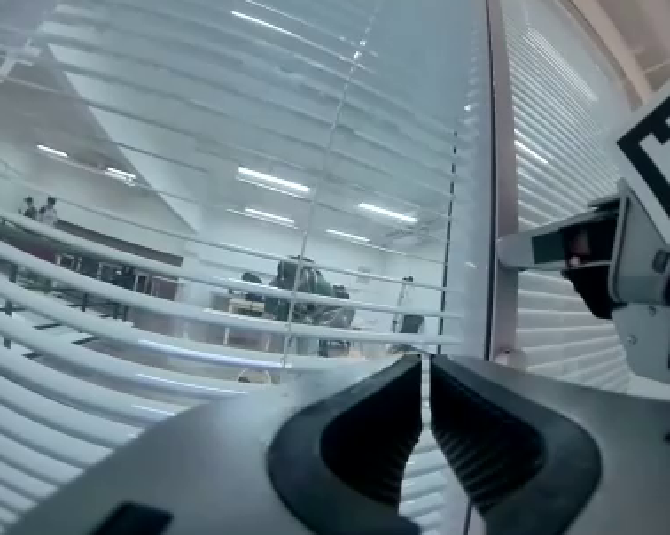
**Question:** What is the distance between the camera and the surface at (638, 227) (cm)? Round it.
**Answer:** 7 cm.

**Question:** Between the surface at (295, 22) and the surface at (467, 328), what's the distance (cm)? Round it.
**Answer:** 33 cm.

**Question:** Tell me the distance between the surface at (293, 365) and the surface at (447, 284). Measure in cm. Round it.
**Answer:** 14 cm.

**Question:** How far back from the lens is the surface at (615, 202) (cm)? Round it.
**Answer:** 9 cm.

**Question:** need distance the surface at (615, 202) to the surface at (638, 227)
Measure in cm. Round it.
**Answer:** 3 cm.

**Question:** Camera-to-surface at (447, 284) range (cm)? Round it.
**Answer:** 22 cm.

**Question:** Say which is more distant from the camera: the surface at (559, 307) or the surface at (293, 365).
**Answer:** The surface at (559, 307).

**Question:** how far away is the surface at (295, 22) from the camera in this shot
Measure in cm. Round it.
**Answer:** 20 cm.

